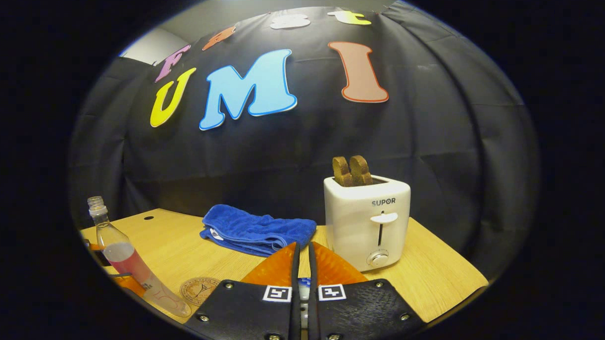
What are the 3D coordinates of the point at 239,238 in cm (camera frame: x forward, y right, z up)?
(31.1, -14.5, -17.6)

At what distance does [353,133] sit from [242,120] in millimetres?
320

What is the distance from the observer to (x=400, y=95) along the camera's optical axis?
15.20 inches

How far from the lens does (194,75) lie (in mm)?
441

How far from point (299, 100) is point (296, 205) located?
0.341 m

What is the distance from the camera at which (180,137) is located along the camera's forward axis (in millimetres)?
456

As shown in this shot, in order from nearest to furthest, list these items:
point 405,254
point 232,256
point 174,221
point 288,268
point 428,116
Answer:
1. point 288,268
2. point 405,254
3. point 232,256
4. point 428,116
5. point 174,221

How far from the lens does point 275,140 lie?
0.425m

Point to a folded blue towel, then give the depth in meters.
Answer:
[256,230], 0.347 meters

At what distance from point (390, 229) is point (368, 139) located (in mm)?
304

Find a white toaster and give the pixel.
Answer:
[369,220]

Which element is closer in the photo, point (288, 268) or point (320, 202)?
point (288, 268)

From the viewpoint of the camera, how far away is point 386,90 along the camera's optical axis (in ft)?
1.287

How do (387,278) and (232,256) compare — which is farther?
(232,256)

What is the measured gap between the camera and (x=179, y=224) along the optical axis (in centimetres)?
40.6

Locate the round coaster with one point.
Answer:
(200, 289)

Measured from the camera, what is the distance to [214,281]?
0.163 meters

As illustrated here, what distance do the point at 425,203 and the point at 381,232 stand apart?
12.63 inches

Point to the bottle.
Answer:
[128, 260]

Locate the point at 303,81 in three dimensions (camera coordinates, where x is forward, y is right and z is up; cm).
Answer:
(40.5, 0.4, 30.1)

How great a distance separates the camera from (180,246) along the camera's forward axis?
27.0 centimetres

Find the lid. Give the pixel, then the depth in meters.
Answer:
[303, 289], 0.064 meters
